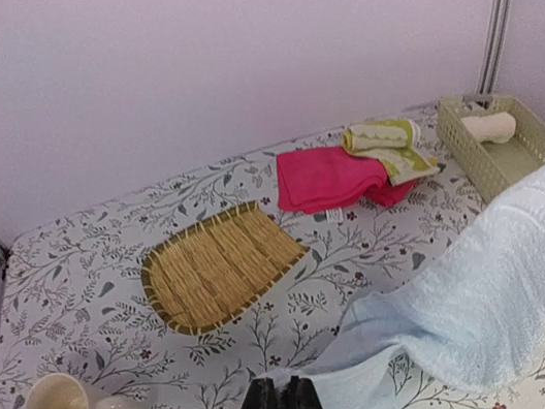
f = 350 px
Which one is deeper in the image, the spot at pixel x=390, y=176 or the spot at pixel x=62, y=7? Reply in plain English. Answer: The spot at pixel x=390, y=176 is farther.
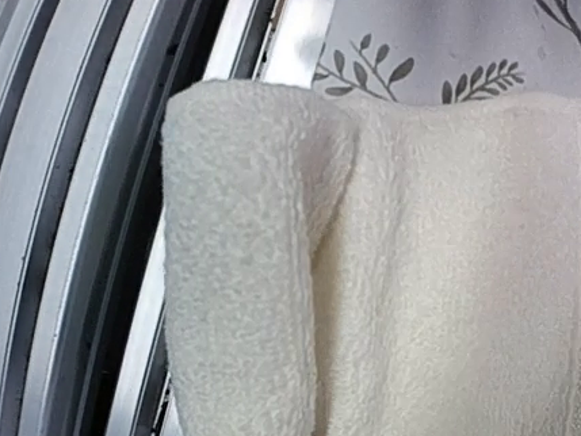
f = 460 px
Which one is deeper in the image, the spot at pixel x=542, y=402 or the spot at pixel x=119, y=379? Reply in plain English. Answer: The spot at pixel x=119, y=379 is farther.
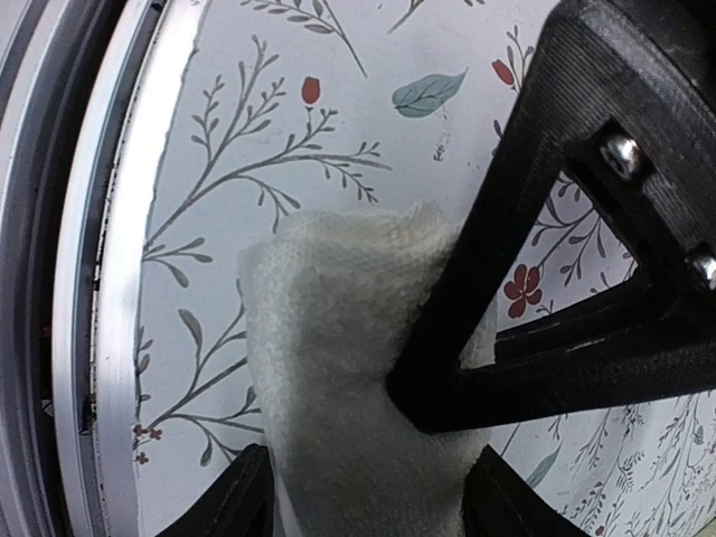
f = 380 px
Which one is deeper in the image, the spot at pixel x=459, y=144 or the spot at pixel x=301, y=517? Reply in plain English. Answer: The spot at pixel x=459, y=144 is farther.
